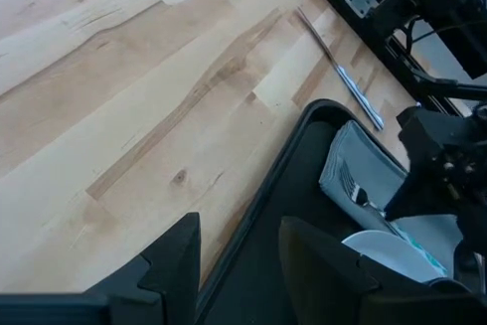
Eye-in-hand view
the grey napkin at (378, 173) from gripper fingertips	38 centimetres
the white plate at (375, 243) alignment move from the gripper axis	right by 17 centimetres and down by 14 centimetres
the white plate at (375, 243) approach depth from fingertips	21 centimetres
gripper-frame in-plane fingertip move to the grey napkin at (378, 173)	right by 21 centimetres and down by 9 centimetres
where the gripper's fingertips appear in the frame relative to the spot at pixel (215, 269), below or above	above
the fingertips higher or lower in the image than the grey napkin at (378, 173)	lower
